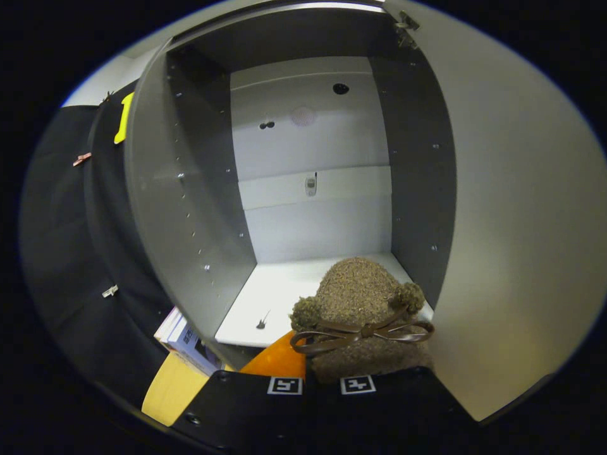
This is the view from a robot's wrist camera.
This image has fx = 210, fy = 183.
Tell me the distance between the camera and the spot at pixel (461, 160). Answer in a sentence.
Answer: The depth of the spot at pixel (461, 160) is 16.2 cm.
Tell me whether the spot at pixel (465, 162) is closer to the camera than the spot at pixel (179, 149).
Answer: Yes
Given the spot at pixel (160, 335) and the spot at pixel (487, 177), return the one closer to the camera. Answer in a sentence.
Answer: Of the spot at pixel (160, 335) and the spot at pixel (487, 177), the shallower in depth is the spot at pixel (487, 177).
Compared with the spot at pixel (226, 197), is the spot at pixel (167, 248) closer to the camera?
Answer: Yes
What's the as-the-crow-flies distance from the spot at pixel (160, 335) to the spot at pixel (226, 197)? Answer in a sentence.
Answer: The segment joining the spot at pixel (160, 335) and the spot at pixel (226, 197) has a length of 41.2 cm.
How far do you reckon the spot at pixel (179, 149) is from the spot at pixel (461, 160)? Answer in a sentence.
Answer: The actual distance between the spot at pixel (179, 149) and the spot at pixel (461, 160) is close to 35.2 cm.
